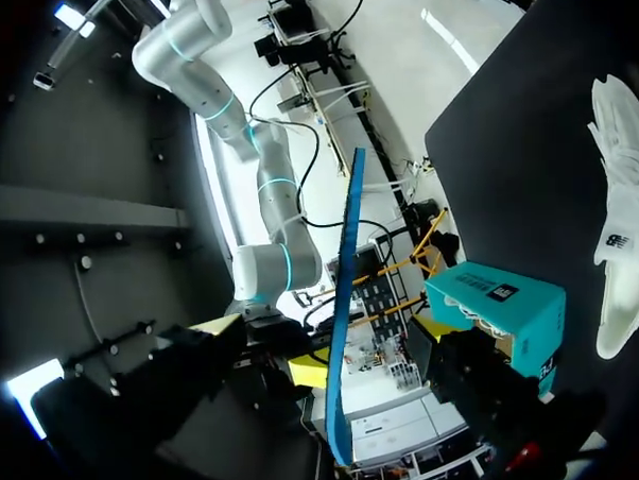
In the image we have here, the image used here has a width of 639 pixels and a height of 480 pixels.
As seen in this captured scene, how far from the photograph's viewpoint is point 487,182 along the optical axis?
14.42 inches

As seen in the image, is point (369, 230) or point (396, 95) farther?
point (369, 230)

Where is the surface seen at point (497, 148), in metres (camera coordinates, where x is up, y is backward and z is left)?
(0.173, -0.294, -0.333)

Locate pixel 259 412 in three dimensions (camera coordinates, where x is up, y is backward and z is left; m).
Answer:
(-3.001, -2.932, 1.062)

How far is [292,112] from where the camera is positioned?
3.090 metres

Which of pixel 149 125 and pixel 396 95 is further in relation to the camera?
pixel 149 125

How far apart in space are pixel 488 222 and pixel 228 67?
4781 mm

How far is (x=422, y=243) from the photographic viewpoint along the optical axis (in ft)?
7.205

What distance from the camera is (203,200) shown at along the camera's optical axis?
10.158 feet

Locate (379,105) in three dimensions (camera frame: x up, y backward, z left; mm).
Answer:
(1716, -2411, -757)

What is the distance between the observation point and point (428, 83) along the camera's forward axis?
50.55 inches

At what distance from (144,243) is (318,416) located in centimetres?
362.8

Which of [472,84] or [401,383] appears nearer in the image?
[472,84]

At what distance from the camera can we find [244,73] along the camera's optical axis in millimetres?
3103

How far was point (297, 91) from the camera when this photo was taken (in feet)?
10.099

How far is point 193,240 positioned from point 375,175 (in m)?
2.944

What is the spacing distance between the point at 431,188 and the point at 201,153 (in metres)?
3.176

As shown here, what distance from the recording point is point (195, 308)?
2.888 m

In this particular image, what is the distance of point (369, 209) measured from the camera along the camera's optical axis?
3062 mm

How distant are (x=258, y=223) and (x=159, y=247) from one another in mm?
1544

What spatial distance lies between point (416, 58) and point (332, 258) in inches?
100.76

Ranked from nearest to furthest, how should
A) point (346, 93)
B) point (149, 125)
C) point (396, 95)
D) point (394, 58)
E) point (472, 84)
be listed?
point (472, 84) → point (394, 58) → point (396, 95) → point (346, 93) → point (149, 125)

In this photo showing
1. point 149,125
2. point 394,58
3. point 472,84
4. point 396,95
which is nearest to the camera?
point 472,84
